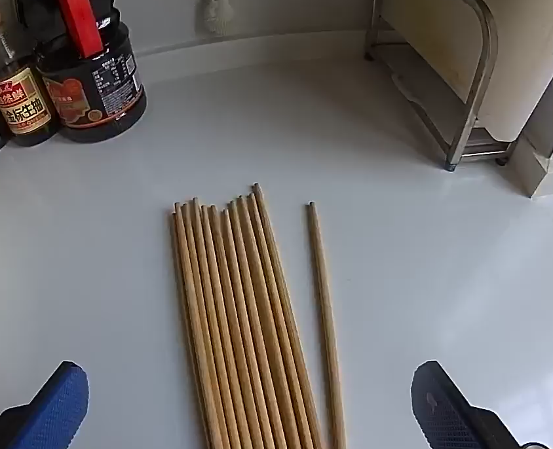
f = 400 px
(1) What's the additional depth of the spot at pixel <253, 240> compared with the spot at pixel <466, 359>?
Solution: approx. 5.7cm
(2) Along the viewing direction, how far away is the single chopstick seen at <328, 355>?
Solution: approx. 26.1cm
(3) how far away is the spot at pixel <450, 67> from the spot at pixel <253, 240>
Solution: approx. 24.4cm
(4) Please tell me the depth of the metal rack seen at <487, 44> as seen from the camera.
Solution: approx. 26.4cm
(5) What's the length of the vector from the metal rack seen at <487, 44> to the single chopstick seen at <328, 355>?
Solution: approx. 26.7cm
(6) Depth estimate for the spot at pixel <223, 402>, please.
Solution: approx. 24.0cm
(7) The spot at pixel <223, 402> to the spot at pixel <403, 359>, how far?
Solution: approx. 12.7cm
